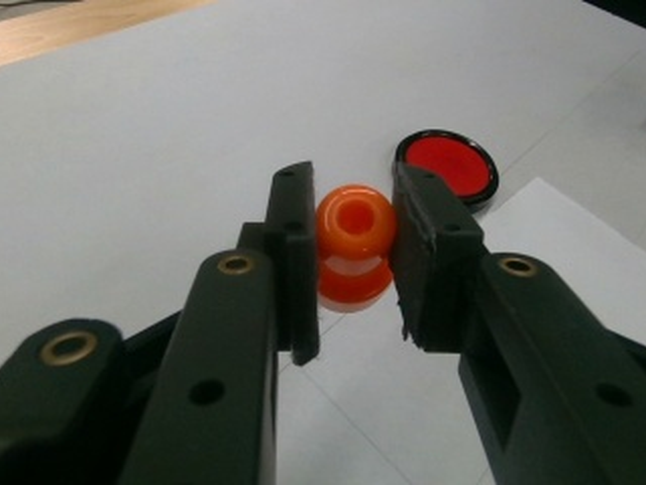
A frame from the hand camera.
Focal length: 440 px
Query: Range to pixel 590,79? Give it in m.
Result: ~0.398 meters
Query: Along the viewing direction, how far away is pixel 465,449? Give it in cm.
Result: ~19.0 centimeters
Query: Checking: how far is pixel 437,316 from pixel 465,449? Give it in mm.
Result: ~132 millimeters
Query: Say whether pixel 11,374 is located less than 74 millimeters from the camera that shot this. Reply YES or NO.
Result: YES
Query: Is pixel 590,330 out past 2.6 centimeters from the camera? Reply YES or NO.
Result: YES
